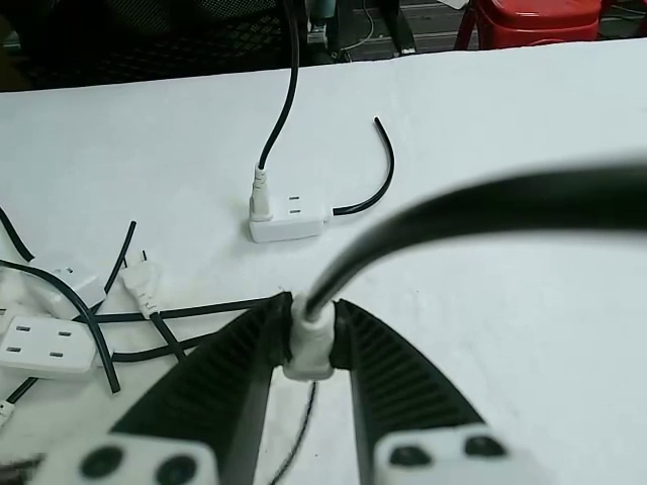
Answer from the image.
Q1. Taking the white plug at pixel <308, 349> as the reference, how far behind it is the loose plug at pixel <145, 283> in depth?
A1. 15.9 cm.

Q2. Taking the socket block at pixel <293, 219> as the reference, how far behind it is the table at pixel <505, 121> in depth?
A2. 7.9 cm.

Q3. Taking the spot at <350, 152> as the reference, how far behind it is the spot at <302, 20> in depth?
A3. 26.5 cm.

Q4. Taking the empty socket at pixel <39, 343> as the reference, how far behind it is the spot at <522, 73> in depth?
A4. 16.0 cm.

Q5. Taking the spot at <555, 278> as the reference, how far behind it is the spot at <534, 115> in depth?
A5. 8.9 cm.

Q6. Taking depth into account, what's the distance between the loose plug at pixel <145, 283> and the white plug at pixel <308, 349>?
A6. 19.4 cm.

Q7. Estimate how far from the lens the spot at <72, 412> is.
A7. 24.7 cm.

